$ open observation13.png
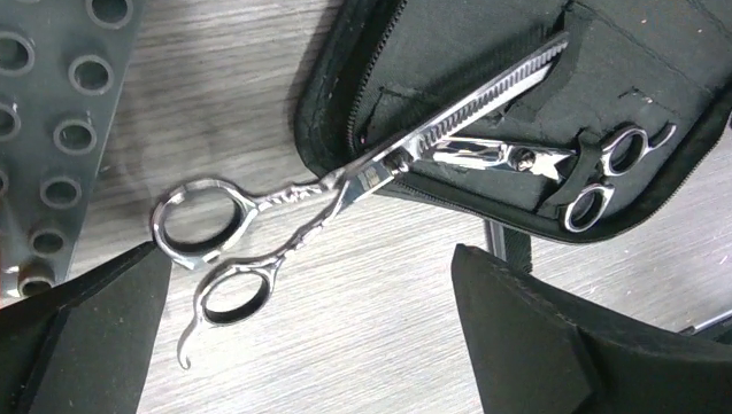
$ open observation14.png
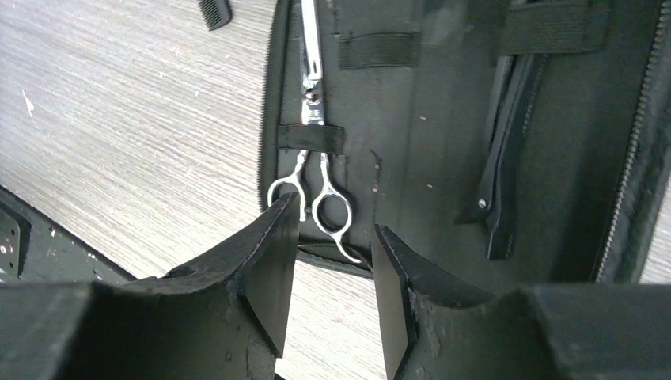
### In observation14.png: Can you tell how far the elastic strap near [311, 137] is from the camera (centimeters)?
19.4 centimeters.

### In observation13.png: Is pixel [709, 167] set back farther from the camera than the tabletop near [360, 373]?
Yep.

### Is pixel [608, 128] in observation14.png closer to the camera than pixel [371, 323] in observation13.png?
Yep.

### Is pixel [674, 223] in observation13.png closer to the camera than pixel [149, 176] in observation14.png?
Nope.

